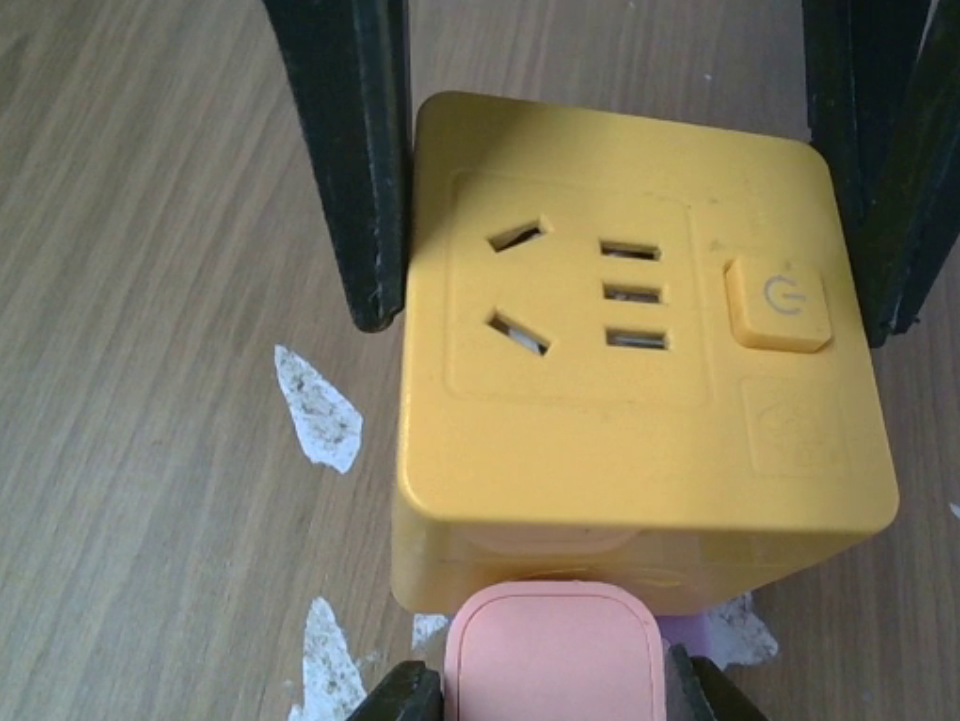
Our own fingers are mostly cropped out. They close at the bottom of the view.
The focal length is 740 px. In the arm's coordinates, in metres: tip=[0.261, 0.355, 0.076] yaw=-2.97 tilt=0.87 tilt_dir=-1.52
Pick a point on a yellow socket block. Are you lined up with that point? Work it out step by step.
Yellow socket block: pixel (642, 413)
Spot straight below the gripper: (554, 702)
Error right in the picture ≈ 0.007 m
Error up in the picture ≈ 0.030 m
Picture right, in the arm's axes = (cos(yaw), sin(yaw)) = (cos(-2.97), sin(-2.97)) = (-0.985, -0.171)
Picture up, in the arm's axes = (-sin(yaw), cos(yaw)) = (0.171, -0.985)
Move = error right × picture right + error up × picture up = 0.007 × (-0.985, -0.171) + 0.030 × (0.171, -0.985) = (-0.002, -0.031) m
Target = tip + move = (0.261, 0.355) + (-0.002, -0.031) = (0.259, 0.324) m
Length of the move = √((-0.002)² + (-0.031)²) = 0.031 m
Lined up (within 0.02 m)? 0.031 ≥ 0.02, so no
